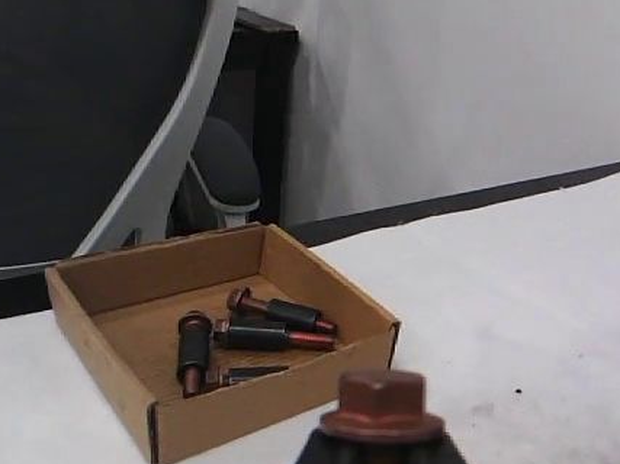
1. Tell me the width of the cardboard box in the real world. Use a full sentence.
The real-world width of the cardboard box is close to 0.161 m.
